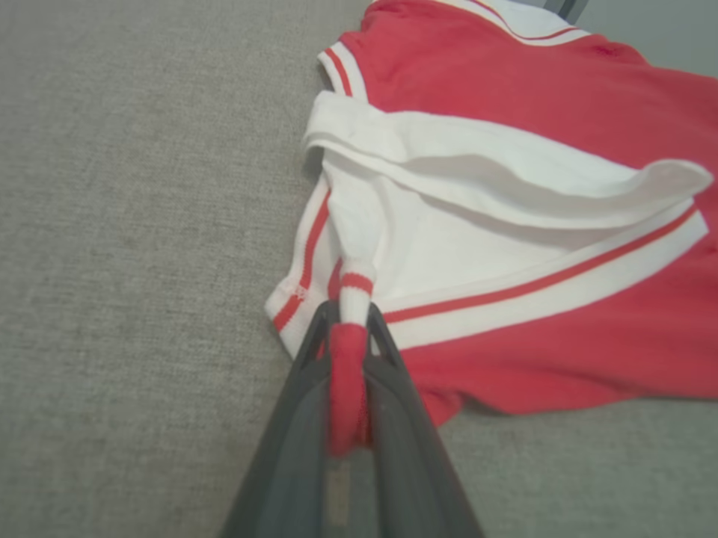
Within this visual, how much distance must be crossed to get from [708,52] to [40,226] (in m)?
0.93

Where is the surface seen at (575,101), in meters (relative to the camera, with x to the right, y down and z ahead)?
(0.114, -0.088, 0.192)

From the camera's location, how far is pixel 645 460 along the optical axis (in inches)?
4.22

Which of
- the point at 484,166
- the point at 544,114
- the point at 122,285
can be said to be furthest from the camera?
the point at 544,114

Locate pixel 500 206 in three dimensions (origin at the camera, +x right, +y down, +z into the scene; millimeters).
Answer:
(50, -22, 129)

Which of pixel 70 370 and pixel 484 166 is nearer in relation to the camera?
pixel 70 370

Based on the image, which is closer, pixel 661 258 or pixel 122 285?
pixel 122 285

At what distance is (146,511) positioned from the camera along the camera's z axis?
3.14 inches

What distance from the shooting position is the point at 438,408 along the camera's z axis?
0.334 feet

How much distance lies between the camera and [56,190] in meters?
0.12

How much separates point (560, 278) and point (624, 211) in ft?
0.10

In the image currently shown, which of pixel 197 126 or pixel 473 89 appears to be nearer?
pixel 197 126

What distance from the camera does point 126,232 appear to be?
114mm

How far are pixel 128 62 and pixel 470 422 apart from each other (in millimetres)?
203

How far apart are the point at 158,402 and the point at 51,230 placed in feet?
0.22

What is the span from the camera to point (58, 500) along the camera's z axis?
7.8 cm

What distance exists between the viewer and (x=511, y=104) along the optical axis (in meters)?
0.18

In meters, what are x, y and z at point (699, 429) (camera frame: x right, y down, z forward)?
(0.115, 0.054, 0.116)

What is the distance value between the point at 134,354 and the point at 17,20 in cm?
20.3

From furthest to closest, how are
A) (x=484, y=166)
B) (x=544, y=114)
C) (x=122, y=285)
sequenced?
1. (x=544, y=114)
2. (x=484, y=166)
3. (x=122, y=285)

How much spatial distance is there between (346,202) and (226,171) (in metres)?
0.05

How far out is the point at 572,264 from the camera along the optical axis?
0.419 feet

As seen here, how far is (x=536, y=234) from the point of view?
0.13 m
